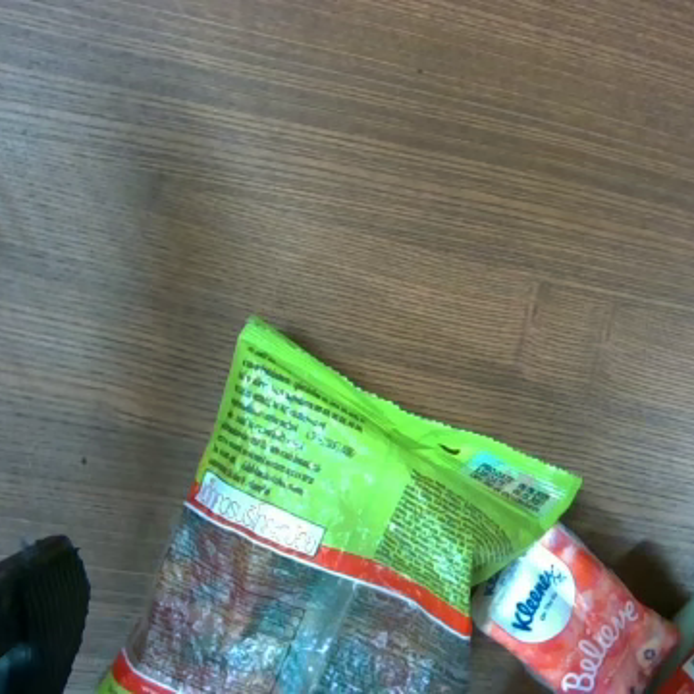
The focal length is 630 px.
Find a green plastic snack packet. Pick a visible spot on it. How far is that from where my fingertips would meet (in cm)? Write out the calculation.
Where the fingertips would meet: at (394, 569), depth ≈ 9.5 cm
Green plastic snack packet: at (363, 507), depth ≈ 22.2 cm
Forward = object depth − fingertip depth = 22.2 − 9.5 = 12.7 cm
Right of the fingertips ≈ -1.2 cm
Down from the fingertips ≈ 2.3 cm
Straight-line distance = √(forward² + right² + down²) = √(12.7² + (-1.2)² + 2.3²) = 13.0 cm
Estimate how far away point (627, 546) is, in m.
0.281
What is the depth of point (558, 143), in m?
0.279
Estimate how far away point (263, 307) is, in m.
0.258
